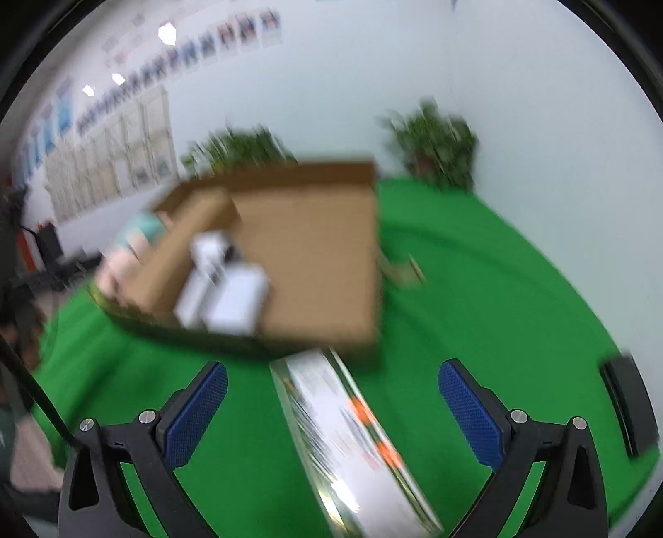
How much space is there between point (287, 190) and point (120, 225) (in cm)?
221.5

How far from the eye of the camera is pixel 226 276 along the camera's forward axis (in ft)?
1.111

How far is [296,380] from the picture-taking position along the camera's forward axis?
21.9 cm

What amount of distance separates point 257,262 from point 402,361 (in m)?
0.256

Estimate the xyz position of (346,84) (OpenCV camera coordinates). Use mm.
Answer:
(82, -1000, 972)

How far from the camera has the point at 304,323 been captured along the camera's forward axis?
1.007 ft

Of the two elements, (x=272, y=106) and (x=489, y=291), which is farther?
(x=272, y=106)

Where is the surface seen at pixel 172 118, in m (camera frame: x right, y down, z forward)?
(-1.038, -1.104, 1.163)

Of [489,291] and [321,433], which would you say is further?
[489,291]

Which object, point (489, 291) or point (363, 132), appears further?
point (363, 132)

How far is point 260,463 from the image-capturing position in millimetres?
185

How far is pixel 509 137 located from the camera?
505 millimetres

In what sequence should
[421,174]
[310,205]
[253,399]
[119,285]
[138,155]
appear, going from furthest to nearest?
1. [138,155]
2. [421,174]
3. [310,205]
4. [119,285]
5. [253,399]

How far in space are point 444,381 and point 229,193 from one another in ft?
1.764

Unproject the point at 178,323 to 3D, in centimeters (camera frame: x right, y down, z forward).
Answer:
(-17.1, 4.1, 25.0)

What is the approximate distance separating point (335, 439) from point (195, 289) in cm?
27.1

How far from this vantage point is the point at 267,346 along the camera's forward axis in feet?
0.804

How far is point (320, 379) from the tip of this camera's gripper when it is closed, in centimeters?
10.0

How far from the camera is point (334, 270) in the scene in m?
0.355

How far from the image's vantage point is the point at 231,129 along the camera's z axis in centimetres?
118.7

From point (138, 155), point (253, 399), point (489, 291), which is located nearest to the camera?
point (253, 399)

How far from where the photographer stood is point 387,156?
1167mm

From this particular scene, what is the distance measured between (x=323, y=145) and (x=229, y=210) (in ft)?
3.145

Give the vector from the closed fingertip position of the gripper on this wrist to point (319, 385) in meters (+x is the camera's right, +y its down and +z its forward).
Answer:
(-0.010, 0.050, 0.084)

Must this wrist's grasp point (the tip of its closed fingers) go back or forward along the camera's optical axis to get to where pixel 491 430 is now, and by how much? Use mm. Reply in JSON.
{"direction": "back", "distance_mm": 71}

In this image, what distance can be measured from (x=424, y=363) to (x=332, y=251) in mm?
206

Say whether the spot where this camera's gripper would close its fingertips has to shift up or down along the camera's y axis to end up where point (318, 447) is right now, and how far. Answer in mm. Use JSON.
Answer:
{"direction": "down", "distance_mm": 86}
